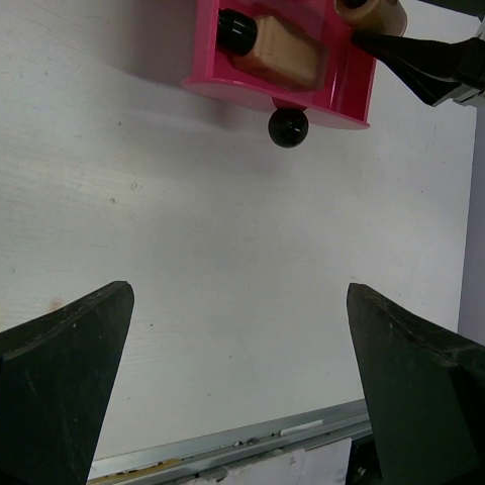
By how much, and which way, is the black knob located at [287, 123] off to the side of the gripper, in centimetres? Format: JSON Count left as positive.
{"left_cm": -3}
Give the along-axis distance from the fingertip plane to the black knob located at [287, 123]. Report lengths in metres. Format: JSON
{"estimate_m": 0.17}
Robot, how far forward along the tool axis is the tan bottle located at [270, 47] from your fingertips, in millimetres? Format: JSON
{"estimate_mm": 181}
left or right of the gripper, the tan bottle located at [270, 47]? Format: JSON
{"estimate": "right"}
